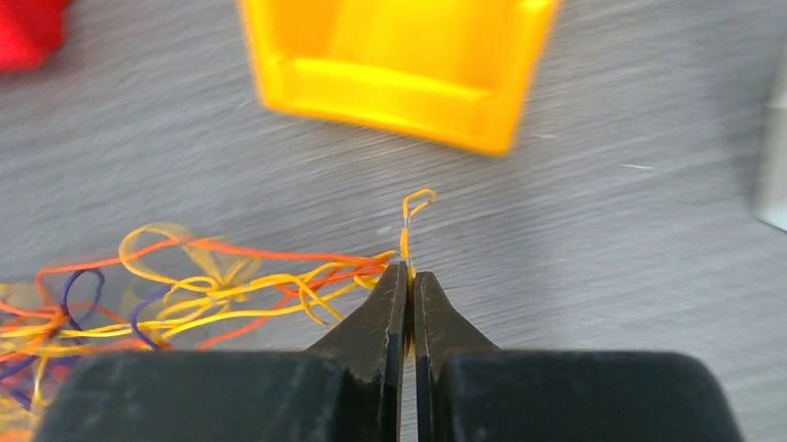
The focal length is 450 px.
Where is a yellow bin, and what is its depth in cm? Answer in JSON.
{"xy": [399, 57], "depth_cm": 24.0}
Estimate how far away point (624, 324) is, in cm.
21.2
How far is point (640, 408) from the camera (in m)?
0.032
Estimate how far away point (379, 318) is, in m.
0.100
